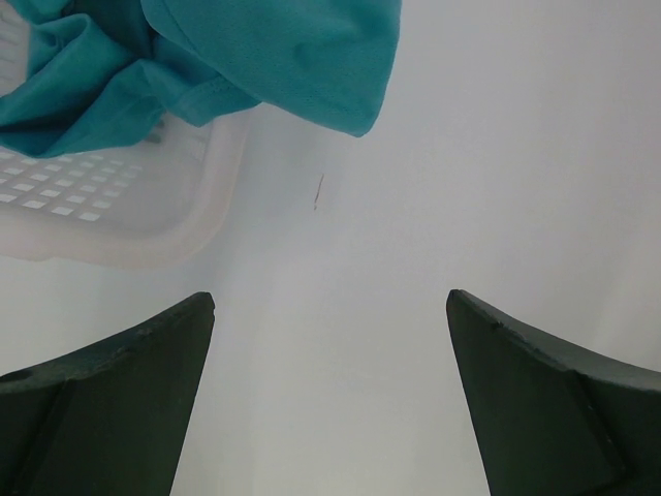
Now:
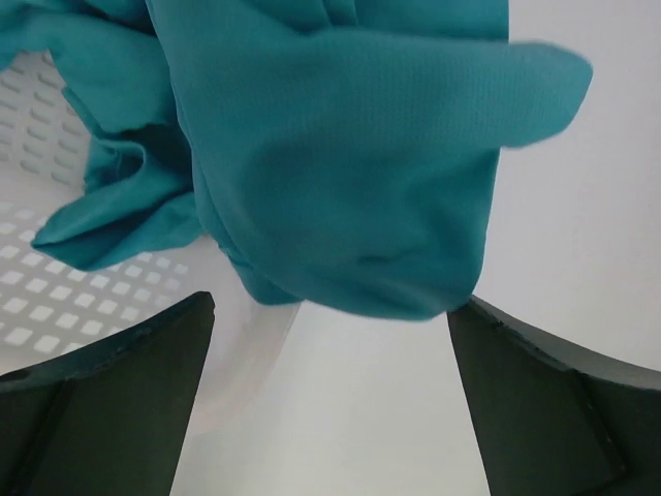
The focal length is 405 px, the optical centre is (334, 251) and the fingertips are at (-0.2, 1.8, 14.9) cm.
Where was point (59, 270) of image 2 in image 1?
[8, 156]
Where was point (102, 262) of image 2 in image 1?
[53, 150]
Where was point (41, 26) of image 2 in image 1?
out of view
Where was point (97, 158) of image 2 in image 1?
[39, 54]
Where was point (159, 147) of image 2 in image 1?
[102, 15]
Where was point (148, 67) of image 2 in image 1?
out of view
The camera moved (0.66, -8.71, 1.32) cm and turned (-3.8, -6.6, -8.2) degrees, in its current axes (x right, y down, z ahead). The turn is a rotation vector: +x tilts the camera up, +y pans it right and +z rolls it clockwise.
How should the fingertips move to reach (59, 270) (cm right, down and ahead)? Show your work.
Same point in image 1: (8, 156)
Lens distortion: small
With the camera's turn undone = (8, 156) rotated by (3.8, 6.6, 8.2) degrees = (90, 96)
Shift in y = 96 - 270 = -174 px
Pixels from centre = 96 - 251 = -155 px
Depth = (focal length * move down - pixels from centre * move ahead) / shift = (405 * (-8.71) - (-155) * 1.32) / (-174) = (-3527.55 - (-204.6)) / (-174) = -3322.95 / (-174) = 19.1 cm
Right of the camera = (x - centre x) * depth / focal length = (59 - 334) * 19.1 / 405 = -13.0 cm
Down from the camera = (y - centre y) * depth / focal length = (270 - 251) * 19.1 / 405 = 0.9 cm
From the fingertips = (right, down, depth) - fingertips = (-13.0, 0.9, 19.1) - (-0.2, 1.8, 14.9) = (-12.8, -0.9, 4.2) cm
Would the fingertips close on that exact spot? no
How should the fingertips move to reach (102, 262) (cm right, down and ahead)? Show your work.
Same point in image 1: (53, 150)
Lens distortion: small
With the camera's turn undone = (53, 150) rotated by (3.8, 6.6, 8.2) degrees = (130, 95)
Shift in y = 95 - 262 = -167 px
Pixels from centre = 95 - 251 = -156 px
Depth = (focal length * move down - pixels from centre * move ahead) / shift = (405 * (-8.71) - (-156) * 1.32) / (-167) = (-3527.55 - (-205.92)) / (-167) = -3321.63 / (-167) = 19.9 cm
Right of the camera = (x - centre x) * depth / focal length = (102 - 334) * 19.9 / 405 = -11.4 cm
Down from the camera = (y - centre y) * depth / focal length = (262 - 251) * 19.9 / 405 = 0.5 cm
From the fingertips = (right, down, depth) - fingertips = (-11.4, 0.5, 19.9) - (-0.2, 1.8, 14.9) = (-11.2, -1.3, 5.0) cm
Would the fingertips close on that exact spot? no
